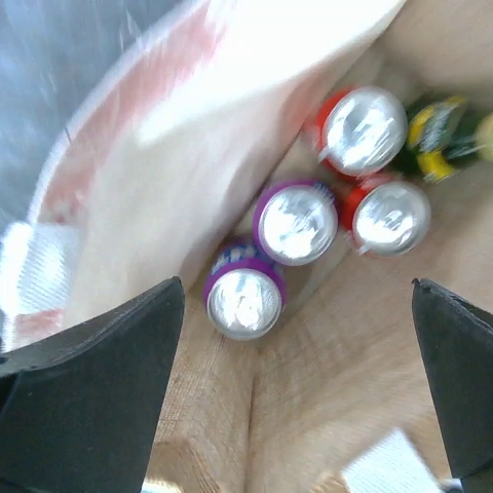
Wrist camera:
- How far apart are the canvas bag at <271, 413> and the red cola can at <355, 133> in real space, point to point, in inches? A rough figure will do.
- 8 inches
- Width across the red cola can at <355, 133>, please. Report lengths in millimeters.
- Something like 63 millimeters.
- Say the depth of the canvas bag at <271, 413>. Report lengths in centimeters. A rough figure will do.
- Estimated at 29 centimeters.
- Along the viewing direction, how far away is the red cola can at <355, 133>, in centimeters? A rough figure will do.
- Close to 27 centimeters.
